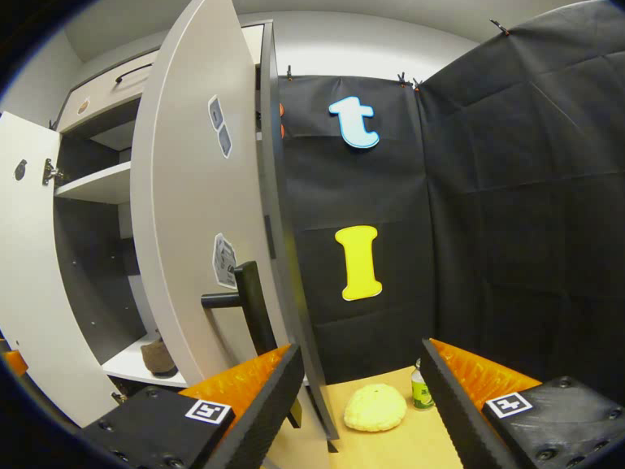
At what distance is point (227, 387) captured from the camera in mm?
93

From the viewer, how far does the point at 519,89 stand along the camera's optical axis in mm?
501

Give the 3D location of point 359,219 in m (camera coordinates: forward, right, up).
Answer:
(1.029, 0.189, 0.067)

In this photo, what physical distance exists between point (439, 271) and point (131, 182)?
1152mm

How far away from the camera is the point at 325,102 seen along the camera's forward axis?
3.367 feet

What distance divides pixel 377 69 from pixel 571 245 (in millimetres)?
1287

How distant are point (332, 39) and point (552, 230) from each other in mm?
1482

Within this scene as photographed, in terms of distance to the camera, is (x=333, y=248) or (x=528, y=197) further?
(x=333, y=248)

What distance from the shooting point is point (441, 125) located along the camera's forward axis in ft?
3.114

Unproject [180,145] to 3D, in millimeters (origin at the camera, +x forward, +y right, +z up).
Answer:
(164, -99, 72)

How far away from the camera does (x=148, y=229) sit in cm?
13.3

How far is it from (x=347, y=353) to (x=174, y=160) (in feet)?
3.597

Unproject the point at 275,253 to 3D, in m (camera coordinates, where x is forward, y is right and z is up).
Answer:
(0.361, -0.053, -0.030)

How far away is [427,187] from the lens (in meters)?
1.074

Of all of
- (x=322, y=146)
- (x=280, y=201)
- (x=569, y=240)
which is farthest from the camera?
(x=322, y=146)

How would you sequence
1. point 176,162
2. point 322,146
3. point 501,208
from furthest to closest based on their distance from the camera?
point 322,146, point 501,208, point 176,162

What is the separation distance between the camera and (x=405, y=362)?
3.438 feet

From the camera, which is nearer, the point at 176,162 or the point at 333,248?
the point at 176,162

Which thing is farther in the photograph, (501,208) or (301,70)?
(301,70)

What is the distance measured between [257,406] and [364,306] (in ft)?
3.307

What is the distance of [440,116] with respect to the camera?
3.088 ft

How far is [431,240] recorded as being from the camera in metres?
1.071

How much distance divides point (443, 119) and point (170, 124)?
1138 mm
